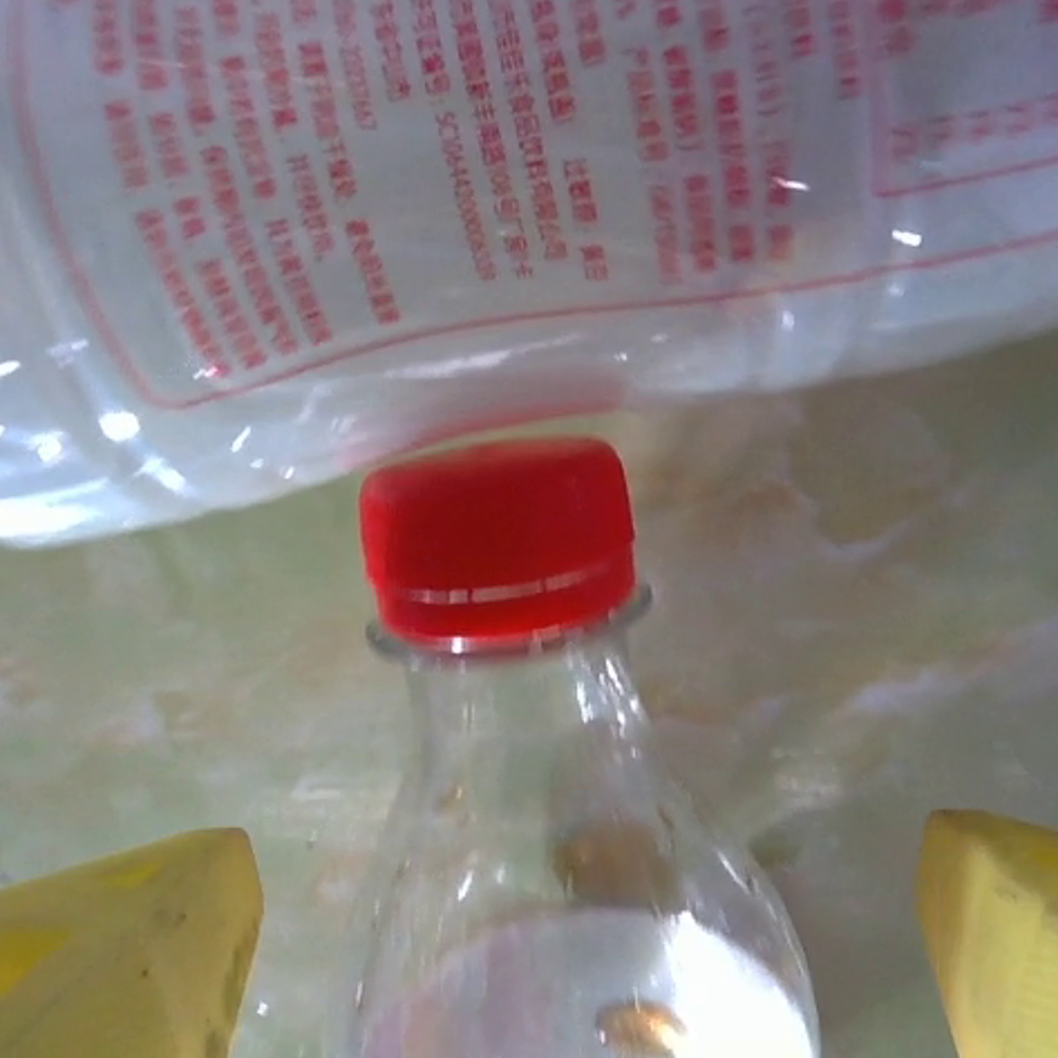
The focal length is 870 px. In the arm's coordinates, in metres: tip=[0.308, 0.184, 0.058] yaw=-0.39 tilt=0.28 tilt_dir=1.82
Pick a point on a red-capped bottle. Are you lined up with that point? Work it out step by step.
Red-capped bottle: pixel (560, 911)
Spot straight below the gripper: (628, 705)
Error right in the picture: about -0.006 m
Error up in the picture: about -0.015 m
Picture right, in the arm's axes = (cos(yaw), sin(yaw)) = (cos(-0.39), sin(-0.39)) = (0.925, -0.380)
Picture up, in the arm's axes = (-sin(yaw), cos(yaw)) = (0.380, 0.925)
Move = error right * picture right + error up * picture up = -0.006 * (0.925, -0.380) + (-0.015) * (0.380, 0.925) = (-0.011, -0.012) m
Goal = tip + move = (0.308, 0.184) + (-0.011, -0.012) = (0.297, 0.172) m
Length of the move = sqrt((-0.011)^2 + (-0.012)^2) = 0.016 m
Lined up (within 0.02 m)? 0.016 < 0.02, so yes
